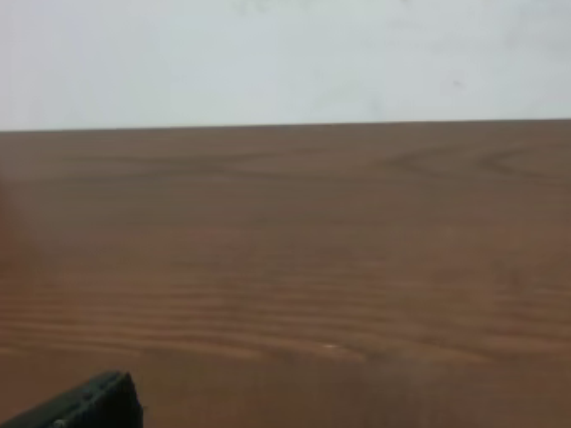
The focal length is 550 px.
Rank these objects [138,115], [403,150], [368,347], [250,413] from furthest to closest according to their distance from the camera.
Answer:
[138,115] > [403,150] > [368,347] > [250,413]

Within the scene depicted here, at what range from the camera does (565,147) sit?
49.8 cm

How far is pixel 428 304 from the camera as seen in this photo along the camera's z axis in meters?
0.353

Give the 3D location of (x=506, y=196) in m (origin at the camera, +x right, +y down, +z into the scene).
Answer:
(0.188, -0.015, 0.443)

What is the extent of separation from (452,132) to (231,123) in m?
0.252

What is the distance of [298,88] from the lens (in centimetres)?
60.3

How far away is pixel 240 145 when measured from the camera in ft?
1.986

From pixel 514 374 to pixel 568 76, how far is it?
363mm

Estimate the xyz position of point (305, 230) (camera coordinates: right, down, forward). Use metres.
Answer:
(0.018, 0.013, 0.448)

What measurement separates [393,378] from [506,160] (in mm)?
277

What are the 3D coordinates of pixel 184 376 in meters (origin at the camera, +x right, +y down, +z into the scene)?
(-0.057, 0.096, 0.339)

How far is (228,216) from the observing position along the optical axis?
1.590 ft

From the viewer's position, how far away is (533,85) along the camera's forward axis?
53.2cm

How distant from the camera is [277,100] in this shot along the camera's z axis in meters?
0.618

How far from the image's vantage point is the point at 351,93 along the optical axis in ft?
1.934

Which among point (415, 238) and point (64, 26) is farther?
point (64, 26)

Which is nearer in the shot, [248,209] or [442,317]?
[442,317]

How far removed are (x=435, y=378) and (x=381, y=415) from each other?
39mm

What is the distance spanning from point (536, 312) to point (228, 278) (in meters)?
0.216

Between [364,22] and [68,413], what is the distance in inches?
20.51

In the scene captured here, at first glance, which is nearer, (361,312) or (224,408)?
(224,408)

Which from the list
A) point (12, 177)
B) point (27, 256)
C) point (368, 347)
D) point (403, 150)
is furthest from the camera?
point (12, 177)

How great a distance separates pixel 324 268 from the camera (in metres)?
0.403
